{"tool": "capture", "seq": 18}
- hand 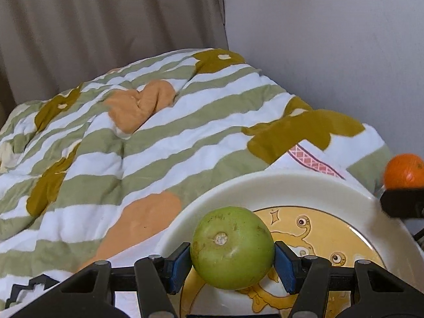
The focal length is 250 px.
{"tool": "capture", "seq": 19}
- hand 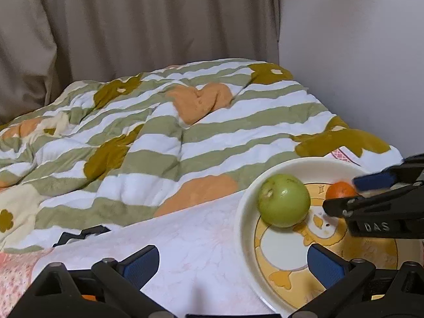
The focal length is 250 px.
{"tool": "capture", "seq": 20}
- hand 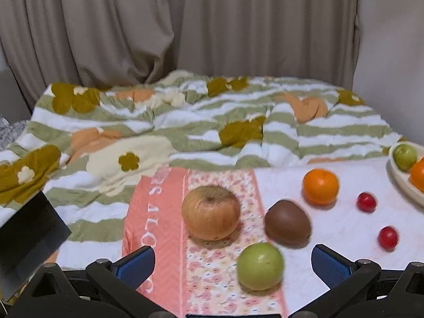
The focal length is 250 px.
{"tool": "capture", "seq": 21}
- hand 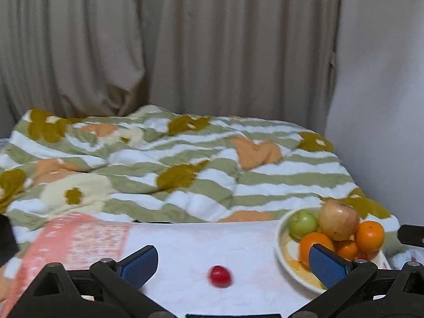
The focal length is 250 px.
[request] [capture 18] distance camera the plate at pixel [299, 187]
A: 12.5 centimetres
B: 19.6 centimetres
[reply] B
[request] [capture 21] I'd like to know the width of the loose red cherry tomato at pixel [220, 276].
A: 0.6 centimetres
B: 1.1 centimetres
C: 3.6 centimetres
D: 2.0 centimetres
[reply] C
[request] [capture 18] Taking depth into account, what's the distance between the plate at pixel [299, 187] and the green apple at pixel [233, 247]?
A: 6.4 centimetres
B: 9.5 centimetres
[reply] B
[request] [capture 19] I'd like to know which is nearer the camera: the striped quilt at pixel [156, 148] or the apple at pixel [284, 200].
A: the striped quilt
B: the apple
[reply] B
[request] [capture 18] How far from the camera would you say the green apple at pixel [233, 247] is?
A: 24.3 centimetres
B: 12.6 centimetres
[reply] B
